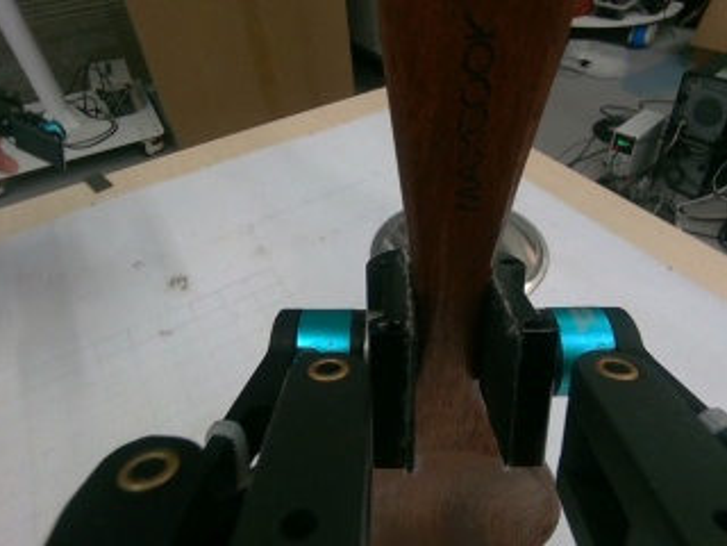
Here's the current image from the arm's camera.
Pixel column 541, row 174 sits 50.5 centimeters from the camera.
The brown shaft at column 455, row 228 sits 7.6 centimeters from the camera.
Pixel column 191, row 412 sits 32.5 centimeters from the camera.
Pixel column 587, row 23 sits 238.6 centimeters from the camera.
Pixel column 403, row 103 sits 6.5 centimeters from the camera.
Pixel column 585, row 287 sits 37.0 centimeters from the camera.
